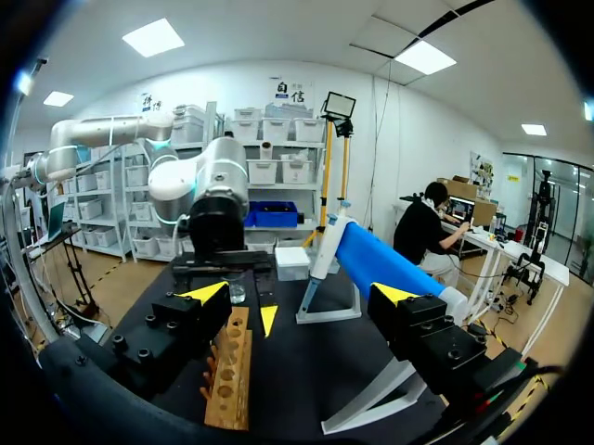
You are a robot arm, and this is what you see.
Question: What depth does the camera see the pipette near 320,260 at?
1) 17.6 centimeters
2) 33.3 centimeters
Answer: 2) 33.3 centimeters

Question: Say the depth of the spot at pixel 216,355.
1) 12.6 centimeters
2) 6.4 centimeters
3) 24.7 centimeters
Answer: 3) 24.7 centimeters

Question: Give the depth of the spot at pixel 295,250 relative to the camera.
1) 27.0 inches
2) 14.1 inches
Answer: 1) 27.0 inches

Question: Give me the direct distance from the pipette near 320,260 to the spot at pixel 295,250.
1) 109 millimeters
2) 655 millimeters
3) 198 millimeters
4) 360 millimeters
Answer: 4) 360 millimeters

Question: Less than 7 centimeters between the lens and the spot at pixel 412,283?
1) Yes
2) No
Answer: 2) No

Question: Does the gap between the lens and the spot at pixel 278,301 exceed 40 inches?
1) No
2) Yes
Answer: 1) No

